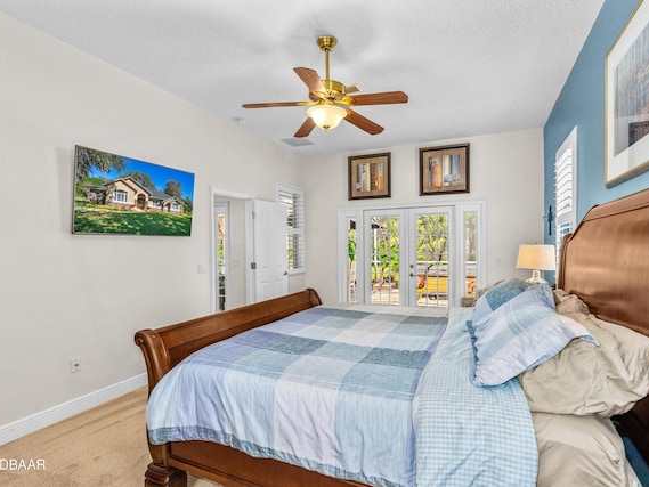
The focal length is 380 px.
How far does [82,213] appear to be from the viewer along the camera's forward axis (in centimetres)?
289

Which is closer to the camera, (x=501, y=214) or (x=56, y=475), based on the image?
(x=56, y=475)

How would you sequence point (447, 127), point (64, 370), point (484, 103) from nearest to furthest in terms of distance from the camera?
1. point (64, 370)
2. point (484, 103)
3. point (447, 127)

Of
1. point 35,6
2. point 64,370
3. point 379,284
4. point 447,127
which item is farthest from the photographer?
point 379,284

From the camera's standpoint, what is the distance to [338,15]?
2.47 metres

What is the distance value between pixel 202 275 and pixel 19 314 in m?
1.75

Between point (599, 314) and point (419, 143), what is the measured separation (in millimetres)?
4131

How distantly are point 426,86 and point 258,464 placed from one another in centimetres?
337

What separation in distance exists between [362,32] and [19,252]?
282 cm

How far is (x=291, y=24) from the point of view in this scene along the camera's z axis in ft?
8.43

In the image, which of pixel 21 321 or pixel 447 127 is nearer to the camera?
pixel 21 321

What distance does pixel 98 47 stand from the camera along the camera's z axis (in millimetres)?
2883

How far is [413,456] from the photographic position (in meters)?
1.36

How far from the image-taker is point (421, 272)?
18.2 ft

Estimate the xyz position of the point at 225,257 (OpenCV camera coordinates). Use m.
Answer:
(-1.42, 0.20, 5.41)

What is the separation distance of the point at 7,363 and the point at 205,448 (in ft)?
5.60

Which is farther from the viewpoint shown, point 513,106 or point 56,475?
point 513,106

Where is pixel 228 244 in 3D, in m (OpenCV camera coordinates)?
(-1.37, 0.02, 5.39)

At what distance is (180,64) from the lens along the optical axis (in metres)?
3.14

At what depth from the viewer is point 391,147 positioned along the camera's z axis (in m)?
5.63

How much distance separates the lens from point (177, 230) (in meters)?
3.77

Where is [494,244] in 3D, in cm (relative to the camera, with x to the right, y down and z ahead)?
(227, 2, 512)

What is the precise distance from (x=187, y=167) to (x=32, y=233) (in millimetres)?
1615
